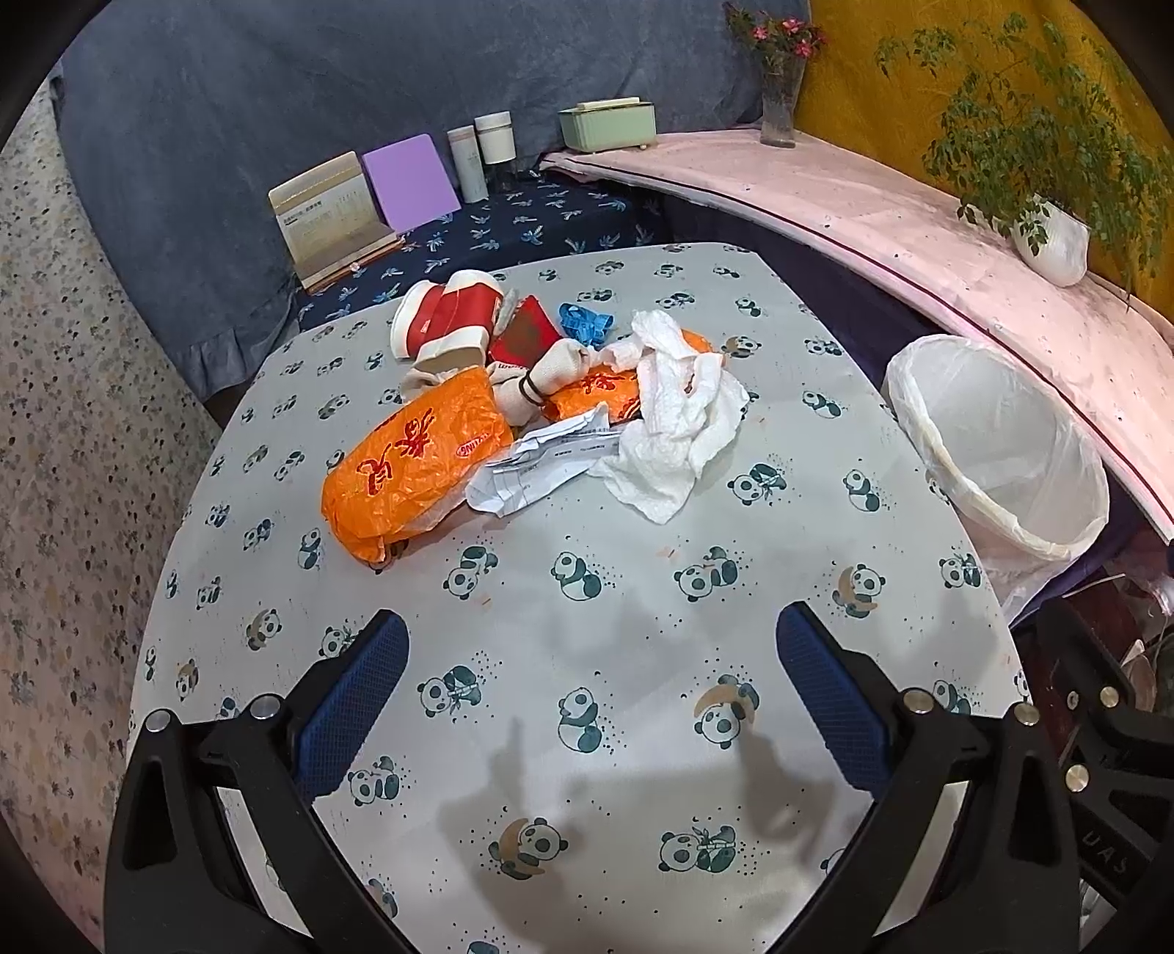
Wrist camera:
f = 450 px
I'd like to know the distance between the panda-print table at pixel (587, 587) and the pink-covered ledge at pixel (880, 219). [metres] 0.669 m or so.
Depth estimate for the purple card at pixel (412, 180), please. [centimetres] Looks like 77.6 cm.
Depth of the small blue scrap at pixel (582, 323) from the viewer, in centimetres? The camera is 37.3 cm from the small blue scrap at pixel (582, 323).
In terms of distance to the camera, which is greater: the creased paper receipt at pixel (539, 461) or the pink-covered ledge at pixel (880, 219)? It's the pink-covered ledge.
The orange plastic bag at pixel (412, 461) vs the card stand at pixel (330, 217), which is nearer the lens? The orange plastic bag is closer.
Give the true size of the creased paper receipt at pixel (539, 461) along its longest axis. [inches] Roughly 3.9 in at its longest.
